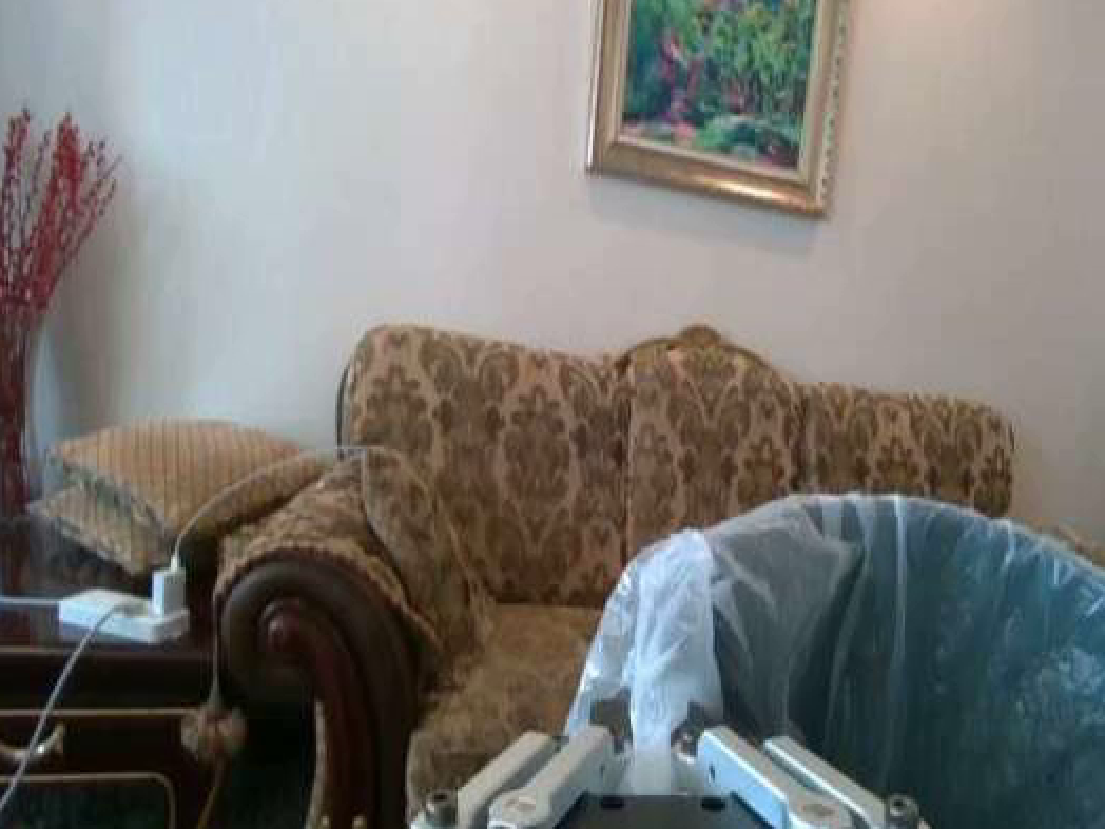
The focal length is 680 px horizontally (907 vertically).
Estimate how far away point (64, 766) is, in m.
1.145
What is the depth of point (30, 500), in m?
1.621
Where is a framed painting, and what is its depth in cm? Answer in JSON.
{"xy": [718, 70], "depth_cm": 207.3}
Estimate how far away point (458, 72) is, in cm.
191.7
